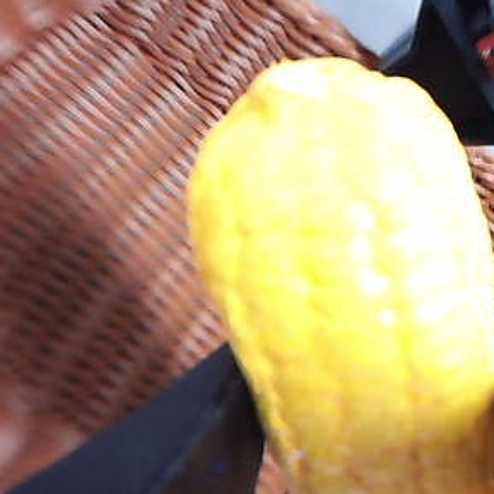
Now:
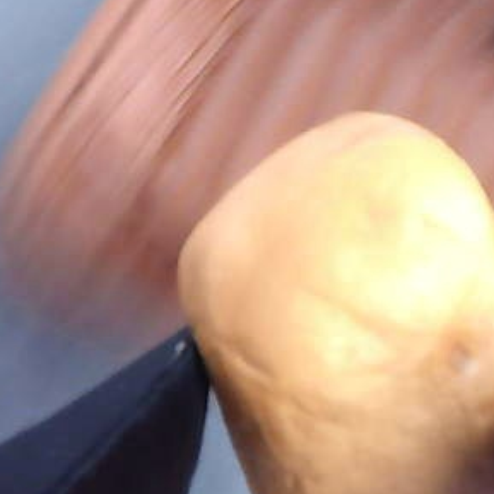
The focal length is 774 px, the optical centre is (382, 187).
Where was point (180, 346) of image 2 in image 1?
on the gripper
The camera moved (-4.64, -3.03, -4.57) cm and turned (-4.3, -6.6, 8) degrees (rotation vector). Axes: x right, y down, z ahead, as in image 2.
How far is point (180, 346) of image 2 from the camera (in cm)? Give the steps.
Same point in image 1: it moves with the camera, so can't triangulate
Depth ≈ 12.0 cm
